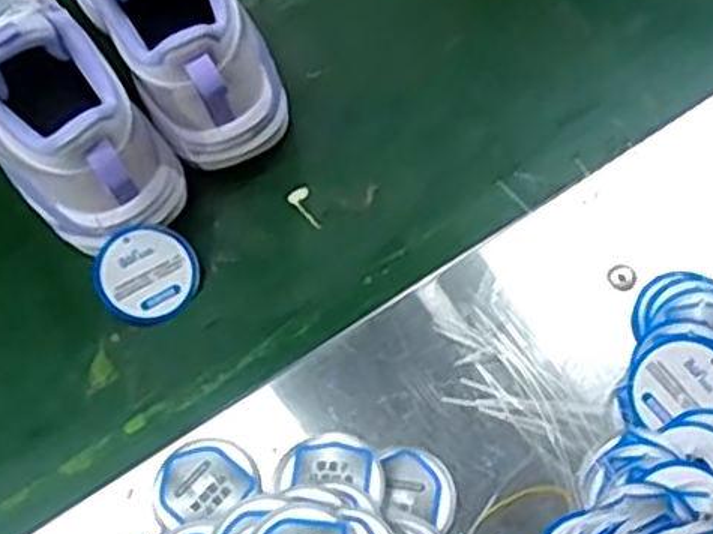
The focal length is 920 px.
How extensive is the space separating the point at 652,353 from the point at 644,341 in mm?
16

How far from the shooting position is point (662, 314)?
0.423 meters

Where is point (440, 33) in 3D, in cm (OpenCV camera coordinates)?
(5.0, -13.5, 54.4)

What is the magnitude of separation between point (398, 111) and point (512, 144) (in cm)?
6.8

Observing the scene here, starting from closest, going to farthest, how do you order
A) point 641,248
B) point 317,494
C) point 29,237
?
point 317,494, point 641,248, point 29,237

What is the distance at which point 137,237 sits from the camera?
48.0 cm

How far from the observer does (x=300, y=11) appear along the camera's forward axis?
0.567m

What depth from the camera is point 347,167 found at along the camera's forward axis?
0.515m

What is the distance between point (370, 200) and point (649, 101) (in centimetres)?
16.7

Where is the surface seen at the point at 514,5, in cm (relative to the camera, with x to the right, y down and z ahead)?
(9.3, -15.2, 54.3)

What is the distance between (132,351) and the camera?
1.577ft

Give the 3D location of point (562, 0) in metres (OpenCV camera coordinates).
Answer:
(0.123, -0.157, 0.548)

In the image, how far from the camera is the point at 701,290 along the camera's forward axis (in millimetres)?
426

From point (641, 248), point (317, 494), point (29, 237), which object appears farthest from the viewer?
point (29, 237)

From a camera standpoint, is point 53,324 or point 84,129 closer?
point 84,129

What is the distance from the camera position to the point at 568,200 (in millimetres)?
466

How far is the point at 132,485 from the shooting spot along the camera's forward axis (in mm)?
424

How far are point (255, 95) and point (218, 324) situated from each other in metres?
0.120

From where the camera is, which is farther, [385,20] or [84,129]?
[385,20]

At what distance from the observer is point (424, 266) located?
484 millimetres

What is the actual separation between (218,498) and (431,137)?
23.0 centimetres

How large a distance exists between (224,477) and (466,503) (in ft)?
0.360

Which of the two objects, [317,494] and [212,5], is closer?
[317,494]
